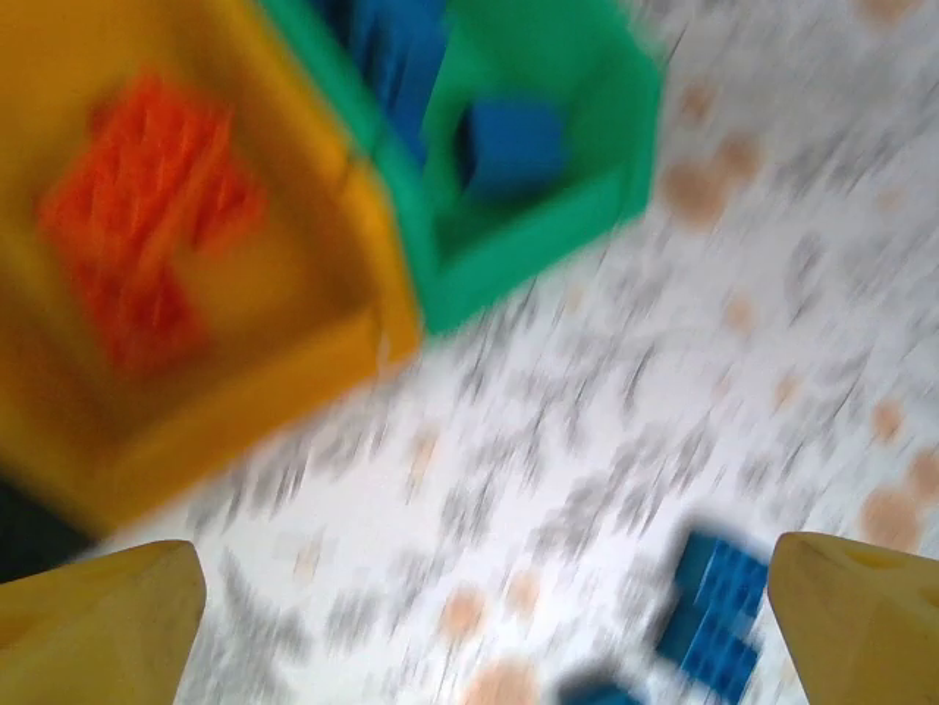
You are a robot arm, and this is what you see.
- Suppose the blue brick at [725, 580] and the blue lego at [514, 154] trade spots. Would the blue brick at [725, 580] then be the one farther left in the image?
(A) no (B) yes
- B
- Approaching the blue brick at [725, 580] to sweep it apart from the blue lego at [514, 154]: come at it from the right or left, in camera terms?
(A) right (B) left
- B
